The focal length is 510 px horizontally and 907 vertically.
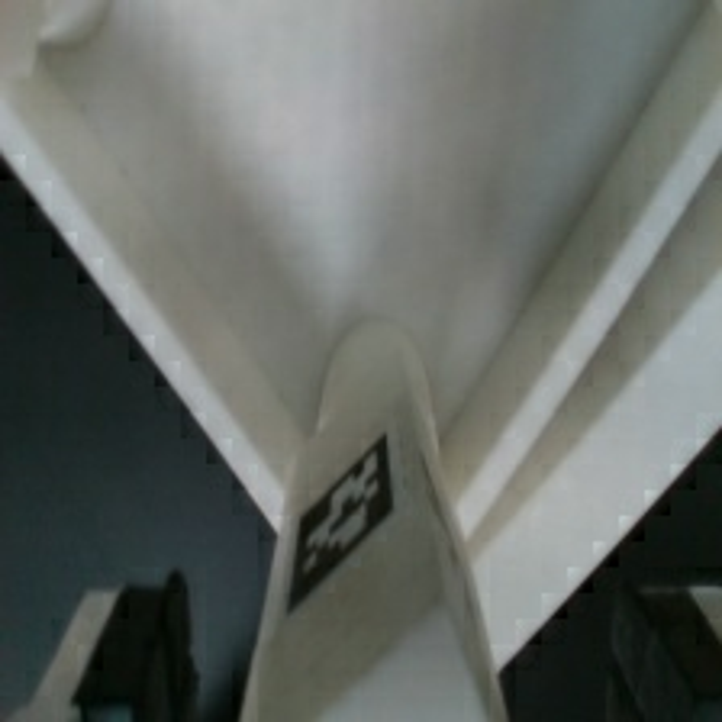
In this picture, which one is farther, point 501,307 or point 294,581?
point 501,307

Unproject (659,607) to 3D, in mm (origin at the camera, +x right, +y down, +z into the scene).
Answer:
(45, 22, 78)

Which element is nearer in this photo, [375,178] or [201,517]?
[375,178]

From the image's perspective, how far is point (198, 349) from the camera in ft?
0.445

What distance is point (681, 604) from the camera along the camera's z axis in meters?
0.078

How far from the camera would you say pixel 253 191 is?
0.474 feet

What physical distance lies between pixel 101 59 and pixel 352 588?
0.370ft

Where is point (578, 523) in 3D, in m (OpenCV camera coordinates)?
(0.056, 0.025, 0.134)

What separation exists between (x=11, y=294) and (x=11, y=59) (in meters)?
0.042

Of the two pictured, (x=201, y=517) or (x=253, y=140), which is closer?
(x=253, y=140)

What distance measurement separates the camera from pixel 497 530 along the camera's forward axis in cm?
13.5

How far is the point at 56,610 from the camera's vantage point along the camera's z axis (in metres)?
0.173

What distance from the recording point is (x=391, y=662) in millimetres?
64

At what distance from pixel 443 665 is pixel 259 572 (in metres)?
0.116

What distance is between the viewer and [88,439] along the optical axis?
6.36 inches

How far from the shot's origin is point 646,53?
13.7 cm

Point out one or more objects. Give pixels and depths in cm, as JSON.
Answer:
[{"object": "panel", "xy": [388, 195], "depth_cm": 14.5}]

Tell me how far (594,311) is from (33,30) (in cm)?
15.1
